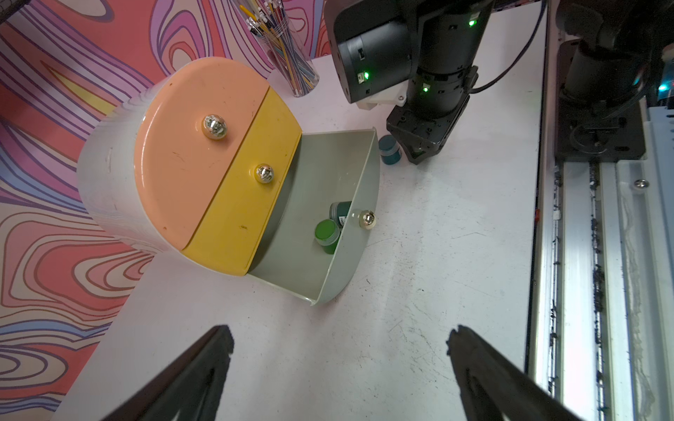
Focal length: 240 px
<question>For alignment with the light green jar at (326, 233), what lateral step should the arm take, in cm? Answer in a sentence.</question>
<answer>I need to move sideways to line up with the light green jar at (326, 233), and the move is 1.6 centimeters left.</answer>
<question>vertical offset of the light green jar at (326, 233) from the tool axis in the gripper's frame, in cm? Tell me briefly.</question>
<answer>The gripper should go 8.1 centimeters down.</answer>
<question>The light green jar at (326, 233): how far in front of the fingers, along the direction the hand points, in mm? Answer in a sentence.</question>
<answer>The light green jar at (326, 233) lies ahead of the gripper tips, along the gripper axis, by 199 millimeters.</answer>
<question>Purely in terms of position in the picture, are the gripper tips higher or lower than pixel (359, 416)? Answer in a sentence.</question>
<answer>The gripper tips are higher in the picture.</answer>
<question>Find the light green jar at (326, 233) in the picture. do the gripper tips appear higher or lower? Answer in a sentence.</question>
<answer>The gripper tips are lower in the picture.</answer>
